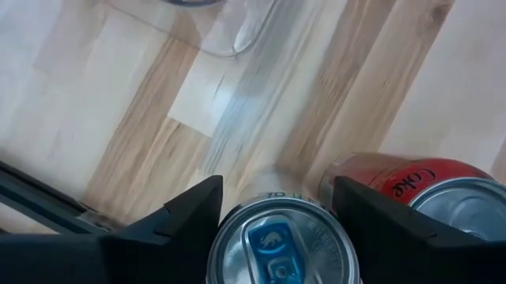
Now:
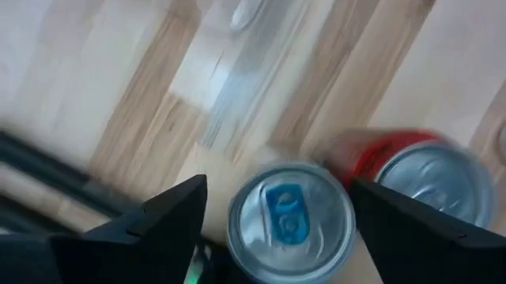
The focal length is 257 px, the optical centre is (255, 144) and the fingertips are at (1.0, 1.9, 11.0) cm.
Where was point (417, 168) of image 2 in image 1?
[450, 206]
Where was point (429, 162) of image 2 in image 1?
[465, 199]
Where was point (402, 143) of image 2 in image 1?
[431, 176]
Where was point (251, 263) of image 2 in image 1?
out of view
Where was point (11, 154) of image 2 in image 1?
out of view
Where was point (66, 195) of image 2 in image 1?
[57, 228]
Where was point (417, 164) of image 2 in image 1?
[450, 202]
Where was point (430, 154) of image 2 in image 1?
[465, 191]
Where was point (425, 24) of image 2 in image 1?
[437, 40]
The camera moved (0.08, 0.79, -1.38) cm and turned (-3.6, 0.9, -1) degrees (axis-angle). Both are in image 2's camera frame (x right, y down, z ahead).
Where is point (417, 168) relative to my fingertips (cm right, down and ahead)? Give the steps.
In image 1: (450, 206)
Lens distortion: small
Corrected for the turn = (450, 206) rotated by (3.6, -0.9, 1) degrees = (440, 192)
Parallax in y = 192 - 168 = 24 px
Pixels from centre = 192 - 144 = 48 px
Depth = (focal length · move down - pixels from centre · move ahead) / parallax = (257 · 0.79 - 48 · (-1.38)) / 24 = (203.03 - (-66.24)) / 24 = 269.27 / 24 = 11.2 cm
Right of the camera = (x - centre x) · depth / focal length = (417 - 255) · 11.2 / 257 = 7.1 cm
Down from the camera = (y - centre y) · depth / focal length = (168 - 144) · 11.2 / 257 = 1.0 cm
From the fingertips = (right, down, depth) - fingertips = (7.1, 1.0, 11.2) - (1.0, 1.9, 11.0) = (6.1, -0.9, 0.2) cm
If I closed now, would that point be between the fingertips? no
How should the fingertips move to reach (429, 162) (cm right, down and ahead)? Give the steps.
In image 1: (465, 199)
Lens distortion: small
Corrected for the turn = (465, 199) rotated by (3.6, -0.9, 1) degrees = (455, 185)
Parallax in x = 455 - 429 = 26 px
Pixels from centre = 455 - 255 = 200 px
Depth = (focal length · move right - pixels from centre · move ahead) / parallax = (257 · 0.08 - 200 · (-1.38)) / 26 = (20.56 - (-276)) / 26 = 296.56 / 26 = 11.4 cm
Right of the camera = (x - centre x) · depth / focal length = (429 - 255) · 11.4 / 257 = 7.7 cm
Down from the camera = (y - centre y) · depth / focal length = (162 - 144) · 11.4 / 257 = 0.8 cm
From the fingertips = (right, down, depth) - fingertips = (7.7, 0.8, 11.4) - (1.0, 1.9, 11.0) = (6.7, -1.1, 0.4) cm
If I closed now, would that point be between the fingertips? no
